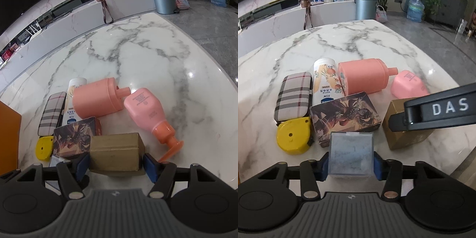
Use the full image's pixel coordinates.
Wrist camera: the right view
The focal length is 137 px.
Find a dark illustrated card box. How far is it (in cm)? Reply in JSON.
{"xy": [345, 115], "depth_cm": 18.0}
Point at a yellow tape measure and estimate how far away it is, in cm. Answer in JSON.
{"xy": [294, 135], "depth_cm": 17.0}
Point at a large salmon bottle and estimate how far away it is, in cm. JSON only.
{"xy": [365, 77], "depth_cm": 19.1}
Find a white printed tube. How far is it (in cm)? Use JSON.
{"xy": [324, 80], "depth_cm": 22.0}
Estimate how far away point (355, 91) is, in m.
0.200
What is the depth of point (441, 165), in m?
0.167
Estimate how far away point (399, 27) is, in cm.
139.0
